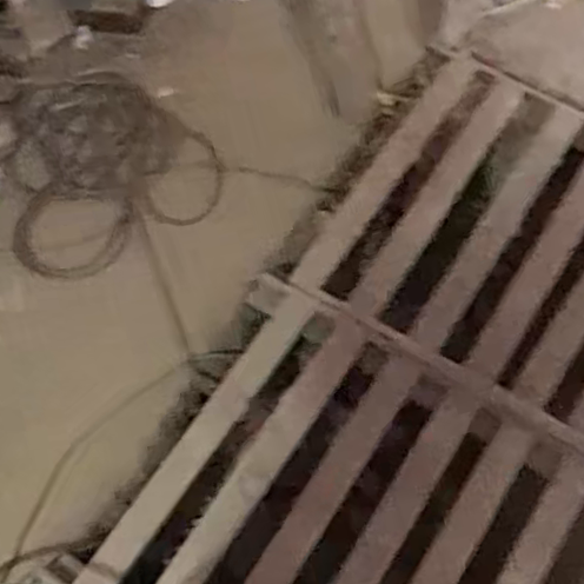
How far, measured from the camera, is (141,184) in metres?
1.718

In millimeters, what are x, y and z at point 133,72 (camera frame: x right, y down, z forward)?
(-383, -517, 1884)

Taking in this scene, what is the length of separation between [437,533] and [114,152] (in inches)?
43.65

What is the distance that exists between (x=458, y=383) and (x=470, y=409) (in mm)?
56

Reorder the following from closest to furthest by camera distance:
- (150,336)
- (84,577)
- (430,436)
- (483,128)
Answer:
1. (84,577)
2. (430,436)
3. (150,336)
4. (483,128)

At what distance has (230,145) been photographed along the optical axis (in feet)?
6.392

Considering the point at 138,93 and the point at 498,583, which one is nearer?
the point at 498,583

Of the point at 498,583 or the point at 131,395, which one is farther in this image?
the point at 131,395

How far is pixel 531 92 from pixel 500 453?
0.905m

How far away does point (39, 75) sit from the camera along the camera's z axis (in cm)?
185.6

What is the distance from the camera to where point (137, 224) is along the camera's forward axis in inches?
65.91

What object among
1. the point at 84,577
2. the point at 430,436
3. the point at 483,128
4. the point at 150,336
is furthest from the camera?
the point at 483,128

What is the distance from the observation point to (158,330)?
62.33 inches

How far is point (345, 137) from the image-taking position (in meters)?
1.902

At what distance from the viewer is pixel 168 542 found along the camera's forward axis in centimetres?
132.7

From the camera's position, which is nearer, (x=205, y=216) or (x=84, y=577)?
(x=84, y=577)

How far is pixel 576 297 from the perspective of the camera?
163.2cm

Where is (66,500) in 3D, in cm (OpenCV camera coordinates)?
(-44.2, 40.8, 139.2)

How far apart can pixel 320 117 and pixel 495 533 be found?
3.545 feet

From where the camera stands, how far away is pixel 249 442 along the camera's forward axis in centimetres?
145.2

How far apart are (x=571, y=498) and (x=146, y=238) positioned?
1033 millimetres

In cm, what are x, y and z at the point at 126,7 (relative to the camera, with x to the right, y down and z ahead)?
(-39.9, -66.7, 189.9)
